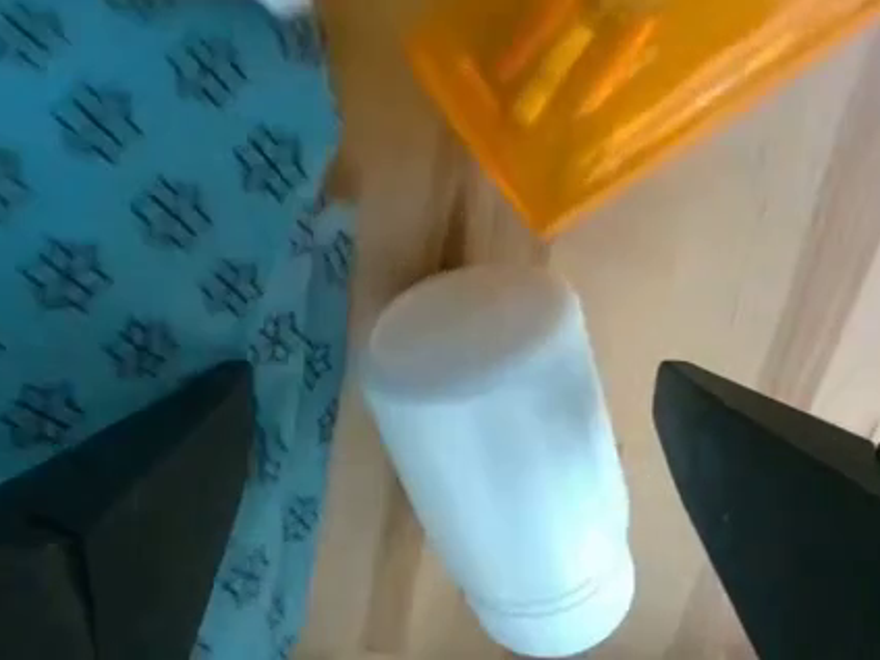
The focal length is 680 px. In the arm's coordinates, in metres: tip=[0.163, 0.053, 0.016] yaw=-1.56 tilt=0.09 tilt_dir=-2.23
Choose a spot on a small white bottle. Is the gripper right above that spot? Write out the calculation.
Small white bottle: at (505, 463)
Going straight down, the gripper lands at: (474, 400)
Offset right in the picture ≈ 0.004 m
Offset up in the picture ≈ -0.005 m
Picture right, in the arm's axes = (cos(yaw), sin(yaw)) = (cos(-1.56), sin(-1.56)) = (0.011, -1.000)
Picture up, in the arm's axes = (-sin(yaw), cos(yaw)) = (1.000, 0.011)
Move = offset right * picture right + offset up * picture up = 0.004 * (0.011, -1.000) + (-0.005) * (1.000, 0.011) = (-0.005, -0.004) m
Goal = tip + move = (0.163, 0.053) + (-0.005, -0.004) = (0.158, 0.049) m
Length of the move = sqrt((-0.005)^2 + (-0.004)^2) = 0.006 m
Lined up (within 0.02 m)? 0.006 < 0.02, so yes
